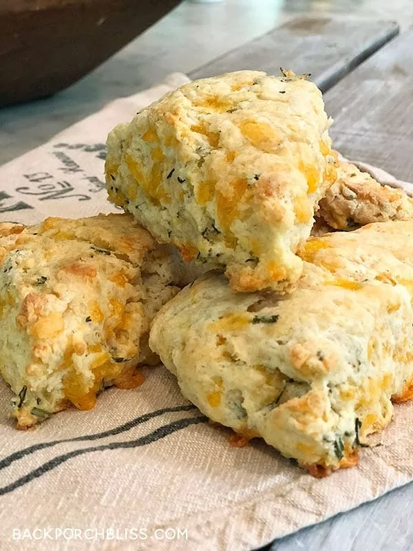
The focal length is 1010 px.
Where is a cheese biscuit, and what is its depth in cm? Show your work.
Pixel: (227, 172)
Edges: (107, 151), (324, 191)
Apparent size = √((324 - 107)² + (191 - 151)²) = 221 px
Physical size ≈ 7.5 cm
Distance = focal length × physical size / apparent size = 1010 × 7.5 / 221 = 34.3 cm
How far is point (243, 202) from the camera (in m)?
0.329
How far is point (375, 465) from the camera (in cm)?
31.9
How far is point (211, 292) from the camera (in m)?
0.348
